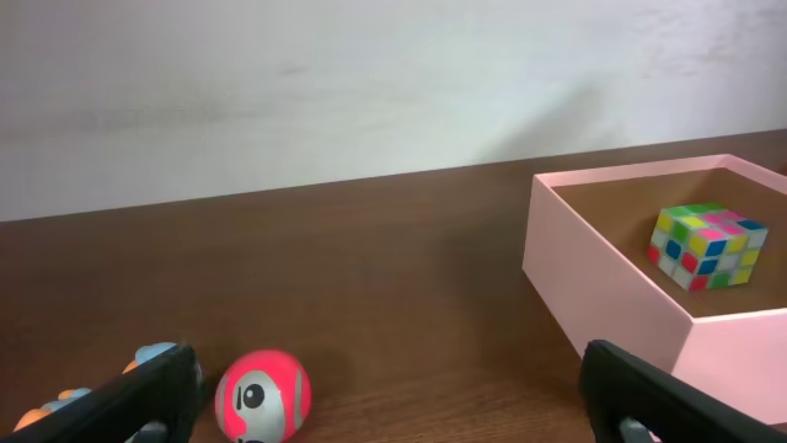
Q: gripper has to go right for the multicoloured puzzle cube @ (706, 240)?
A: yes
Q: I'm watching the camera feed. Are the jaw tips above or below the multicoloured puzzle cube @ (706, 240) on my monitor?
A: below
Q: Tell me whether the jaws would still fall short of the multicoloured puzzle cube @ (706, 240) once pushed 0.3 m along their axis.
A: no
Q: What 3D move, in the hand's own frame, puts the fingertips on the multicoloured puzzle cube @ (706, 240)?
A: right 0.250 m, down 0.081 m, forward 0.209 m
